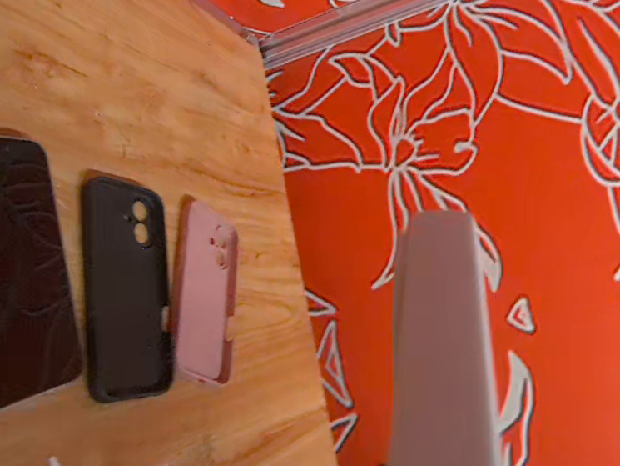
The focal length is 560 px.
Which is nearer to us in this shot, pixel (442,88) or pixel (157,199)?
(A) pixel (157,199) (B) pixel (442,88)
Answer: A
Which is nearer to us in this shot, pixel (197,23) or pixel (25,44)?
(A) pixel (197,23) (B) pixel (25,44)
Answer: B
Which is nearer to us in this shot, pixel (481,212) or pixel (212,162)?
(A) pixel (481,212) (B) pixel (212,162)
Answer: B
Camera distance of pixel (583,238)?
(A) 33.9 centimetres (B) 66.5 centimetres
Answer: B
